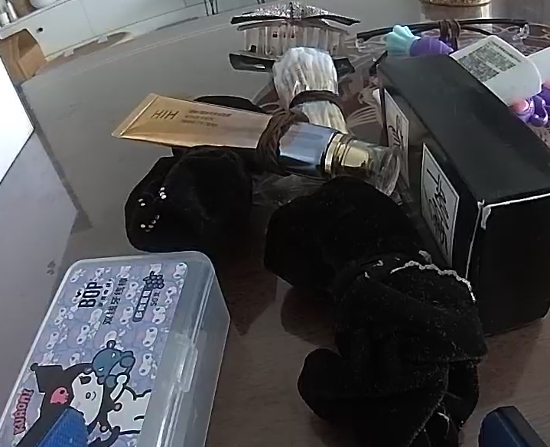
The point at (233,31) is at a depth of 19.0 in.
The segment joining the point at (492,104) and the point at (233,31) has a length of 15.4 in.
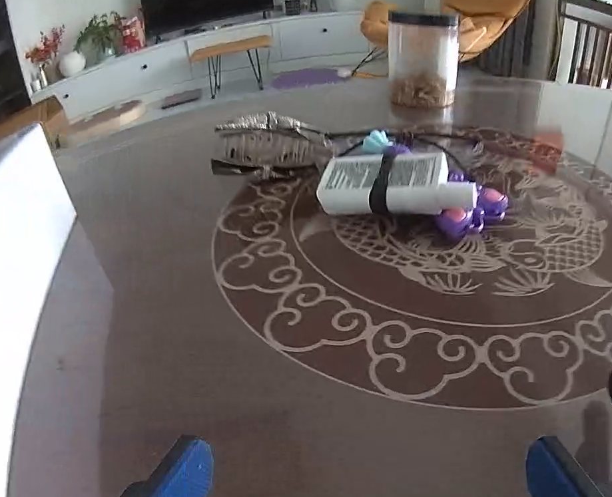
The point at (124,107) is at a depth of 99.4 in.
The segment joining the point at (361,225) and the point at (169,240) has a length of 5.5 in.
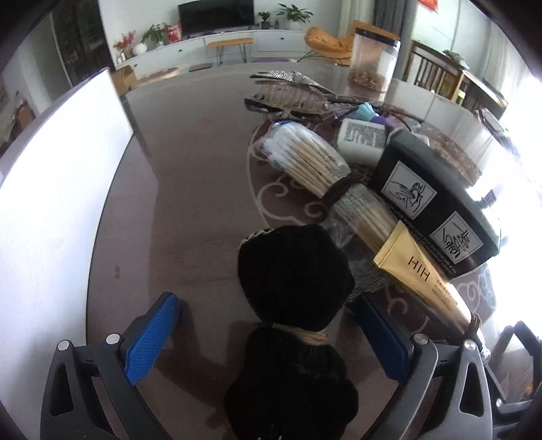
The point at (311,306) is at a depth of 3.2 in.
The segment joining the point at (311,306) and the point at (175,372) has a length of 3.3 in.
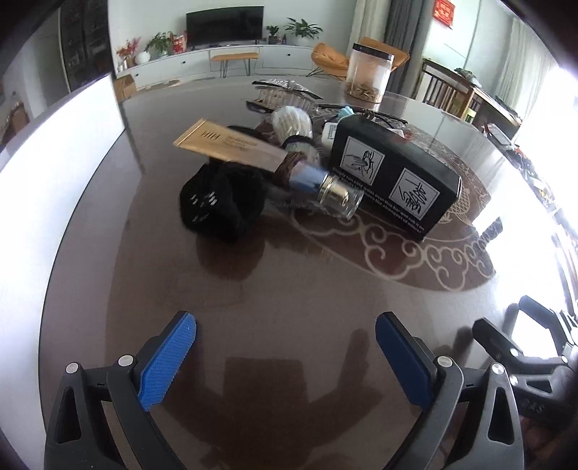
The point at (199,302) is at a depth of 4.4 in.
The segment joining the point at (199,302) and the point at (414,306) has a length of 4.9 in.
